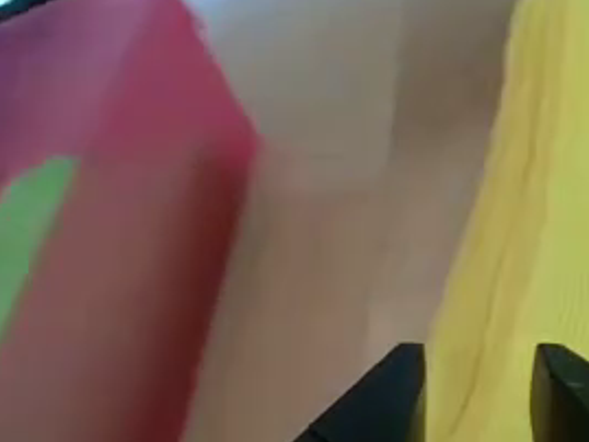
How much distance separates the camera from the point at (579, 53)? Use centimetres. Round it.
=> 22 cm
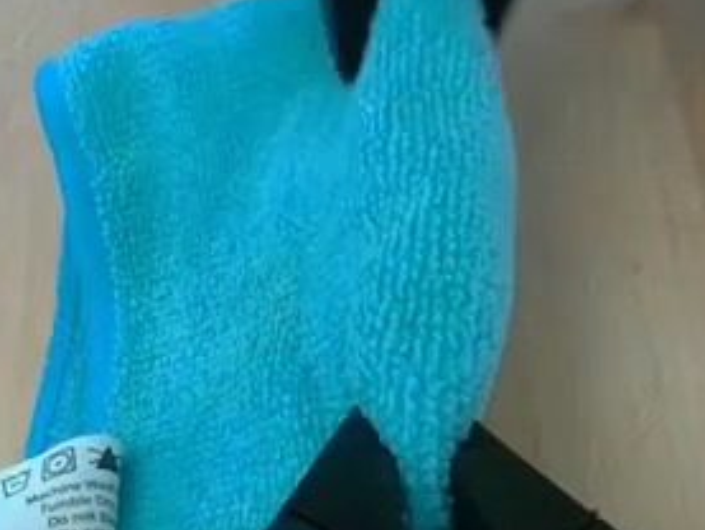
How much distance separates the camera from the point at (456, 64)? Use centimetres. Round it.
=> 12 cm
